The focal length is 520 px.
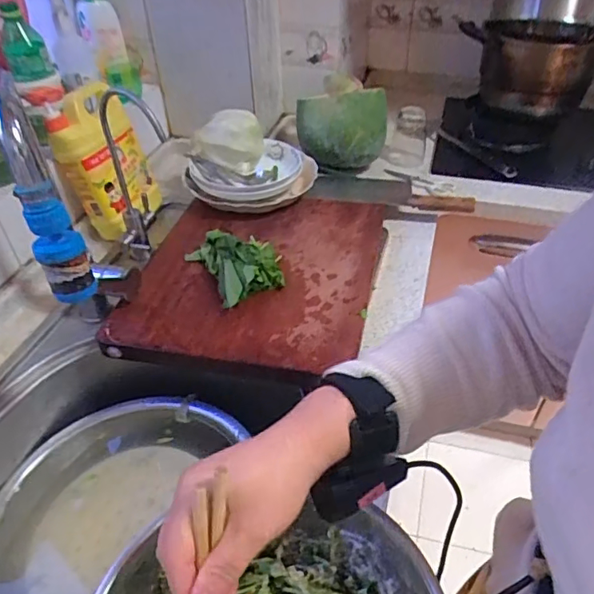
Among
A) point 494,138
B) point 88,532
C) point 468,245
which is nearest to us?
point 88,532

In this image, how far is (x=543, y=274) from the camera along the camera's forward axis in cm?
33.3

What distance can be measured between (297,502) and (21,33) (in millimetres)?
768

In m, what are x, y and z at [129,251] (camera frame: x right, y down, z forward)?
(-0.267, -0.072, 0.847)

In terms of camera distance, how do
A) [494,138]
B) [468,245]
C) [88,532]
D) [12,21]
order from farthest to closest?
1. [494,138]
2. [468,245]
3. [12,21]
4. [88,532]

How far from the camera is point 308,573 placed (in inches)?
17.11

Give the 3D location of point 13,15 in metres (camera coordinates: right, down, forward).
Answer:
(-0.375, -0.373, 0.724)

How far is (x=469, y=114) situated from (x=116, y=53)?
789 mm

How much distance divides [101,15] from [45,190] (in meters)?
0.61

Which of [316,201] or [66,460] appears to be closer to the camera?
[66,460]

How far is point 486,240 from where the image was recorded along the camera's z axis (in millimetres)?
1088

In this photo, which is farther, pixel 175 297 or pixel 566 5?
pixel 566 5

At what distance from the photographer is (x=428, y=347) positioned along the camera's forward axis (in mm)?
347

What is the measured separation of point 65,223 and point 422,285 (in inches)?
20.76

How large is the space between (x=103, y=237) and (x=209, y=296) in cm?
28.1

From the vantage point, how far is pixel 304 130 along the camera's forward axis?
1004mm

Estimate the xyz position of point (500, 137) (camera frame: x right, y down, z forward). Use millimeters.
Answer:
(485, -379, 1229)

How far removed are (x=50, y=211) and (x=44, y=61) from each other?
1.477 feet

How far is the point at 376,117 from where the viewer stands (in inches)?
39.77

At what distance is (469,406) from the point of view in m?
0.34

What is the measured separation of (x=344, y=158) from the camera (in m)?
1.02

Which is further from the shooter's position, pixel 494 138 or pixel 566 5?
pixel 494 138

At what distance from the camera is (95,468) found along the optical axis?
72.9 cm
